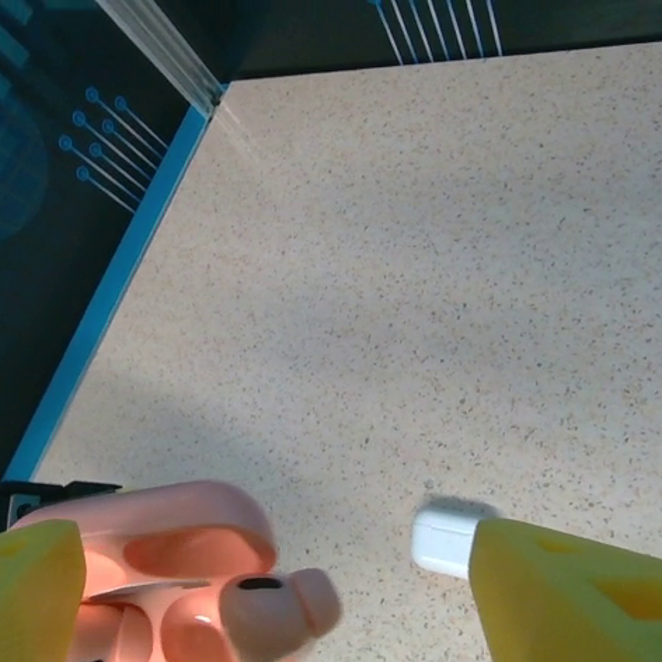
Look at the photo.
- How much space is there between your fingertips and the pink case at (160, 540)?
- approximately 2.3 centimetres
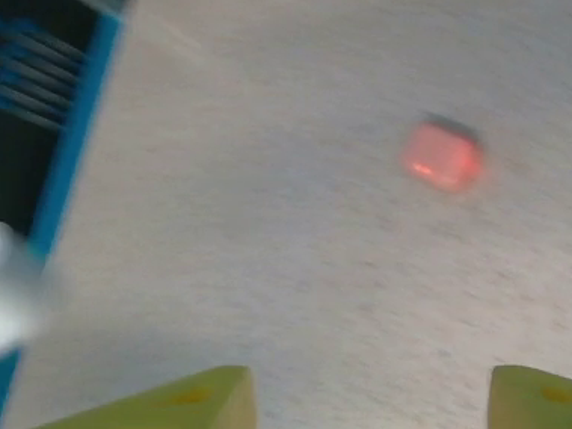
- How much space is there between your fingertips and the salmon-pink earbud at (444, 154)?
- approximately 35.0 centimetres
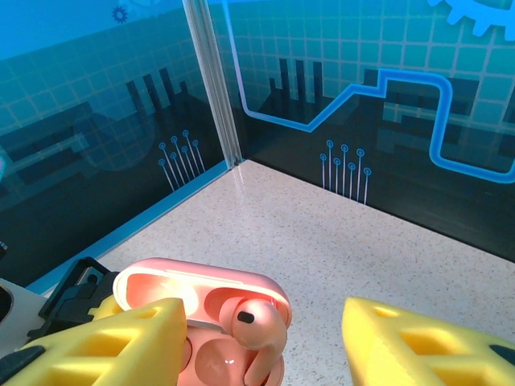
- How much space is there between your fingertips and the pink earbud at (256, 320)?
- approximately 0.9 centimetres
